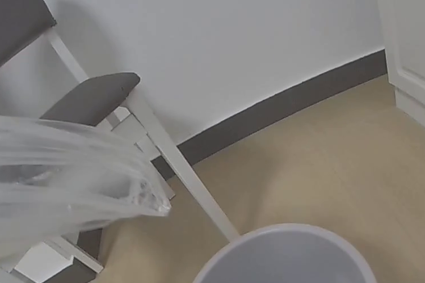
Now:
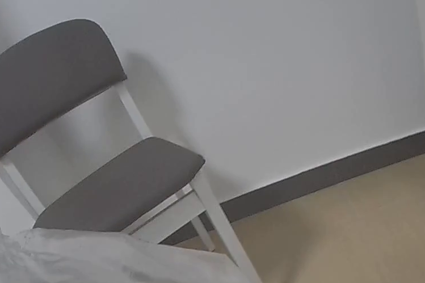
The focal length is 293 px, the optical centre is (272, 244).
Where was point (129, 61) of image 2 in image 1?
[58, 7]
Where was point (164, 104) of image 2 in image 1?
[101, 47]
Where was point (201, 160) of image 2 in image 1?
[136, 78]
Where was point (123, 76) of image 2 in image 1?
[52, 22]
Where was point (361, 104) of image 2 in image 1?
[311, 25]
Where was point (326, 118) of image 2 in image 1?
[275, 42]
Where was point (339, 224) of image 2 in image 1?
[300, 150]
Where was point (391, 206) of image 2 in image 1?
[353, 126]
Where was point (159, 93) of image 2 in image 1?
[94, 37]
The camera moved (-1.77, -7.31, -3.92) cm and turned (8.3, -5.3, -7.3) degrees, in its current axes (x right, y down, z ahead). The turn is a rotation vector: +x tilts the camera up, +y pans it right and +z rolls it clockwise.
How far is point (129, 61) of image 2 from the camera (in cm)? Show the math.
In image 1: (58, 7)
Lens distortion: too large to triangulate
Estimated depth: about 67.8 cm
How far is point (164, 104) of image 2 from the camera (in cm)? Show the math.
In image 1: (101, 47)
Lens distortion: too large to triangulate
Estimated depth: about 77.3 cm
